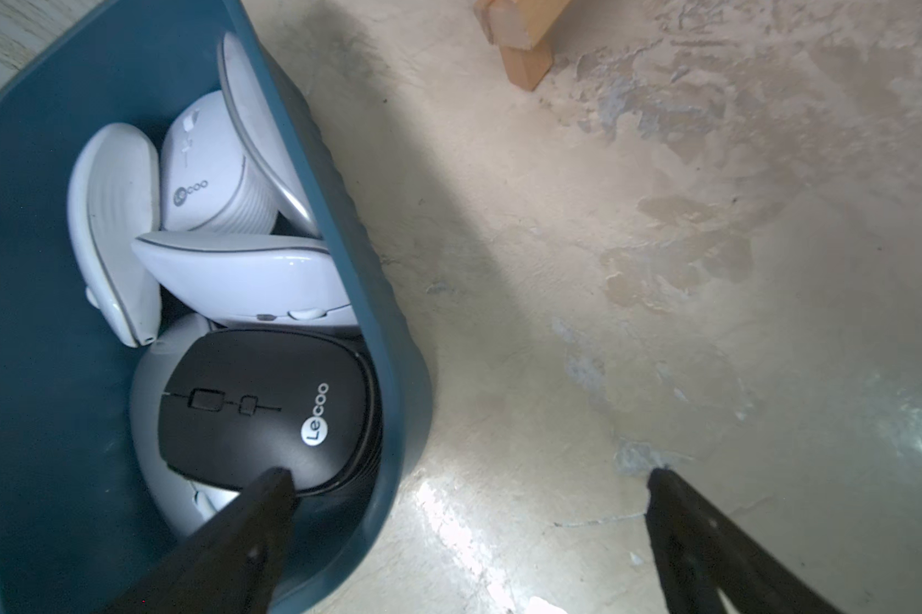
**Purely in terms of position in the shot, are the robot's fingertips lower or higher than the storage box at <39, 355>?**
lower

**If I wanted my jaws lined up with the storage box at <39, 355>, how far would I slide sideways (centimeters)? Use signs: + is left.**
19.8

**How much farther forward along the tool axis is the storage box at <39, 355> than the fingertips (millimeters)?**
73

